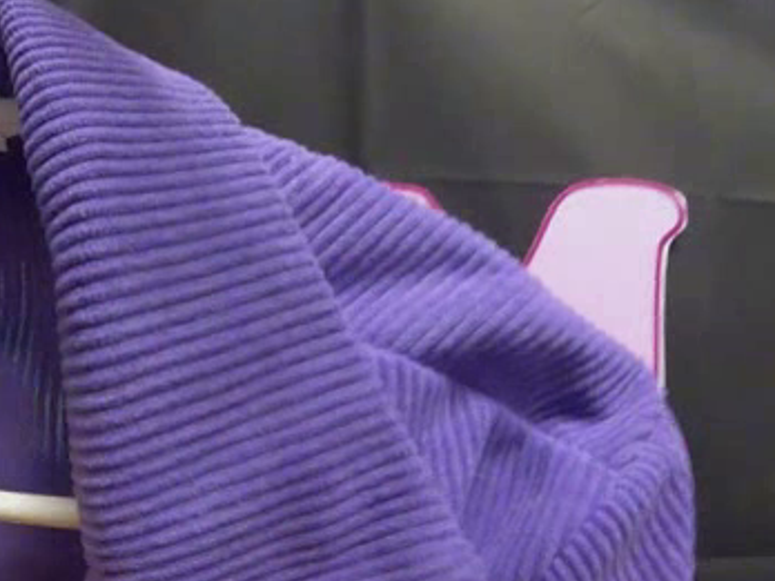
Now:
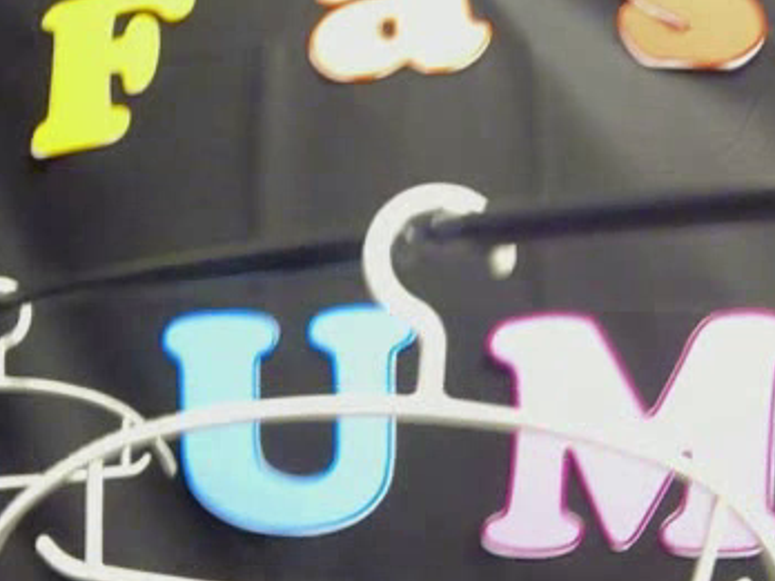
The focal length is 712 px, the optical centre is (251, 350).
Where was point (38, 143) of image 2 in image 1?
out of view
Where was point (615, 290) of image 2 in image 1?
[451, 156]
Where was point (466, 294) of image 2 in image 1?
hidden
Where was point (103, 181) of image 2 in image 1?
out of view
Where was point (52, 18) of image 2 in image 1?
out of view
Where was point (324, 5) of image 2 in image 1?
out of view
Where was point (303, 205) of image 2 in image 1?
hidden
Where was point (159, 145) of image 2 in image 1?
out of view
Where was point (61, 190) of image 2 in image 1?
out of view
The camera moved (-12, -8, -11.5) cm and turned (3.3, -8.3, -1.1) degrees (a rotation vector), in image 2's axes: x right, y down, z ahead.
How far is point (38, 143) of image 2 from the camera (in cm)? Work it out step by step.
Match in image 1: out of view, so can't triangulate
Estimated depth ≈ 98.3 cm
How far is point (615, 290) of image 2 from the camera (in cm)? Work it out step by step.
Match in image 1: (451, 156)
Lens distortion: too large to triangulate
Estimated depth ≈ 67.4 cm
